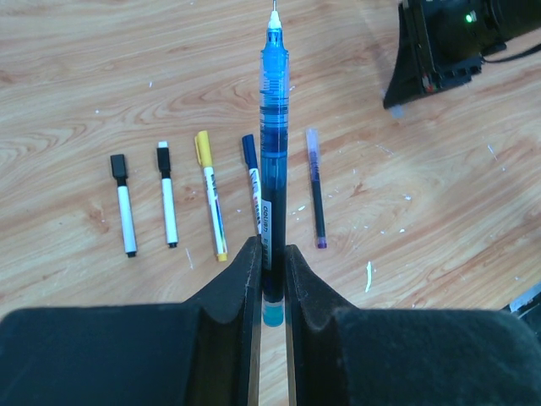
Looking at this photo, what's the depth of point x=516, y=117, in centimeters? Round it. 48 centimeters
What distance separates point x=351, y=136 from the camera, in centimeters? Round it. 41 centimeters
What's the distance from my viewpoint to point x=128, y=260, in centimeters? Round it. 32 centimeters
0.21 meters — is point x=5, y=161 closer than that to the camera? No
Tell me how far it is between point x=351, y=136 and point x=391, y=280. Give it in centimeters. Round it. 18 centimeters
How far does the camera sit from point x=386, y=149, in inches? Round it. 16 inches
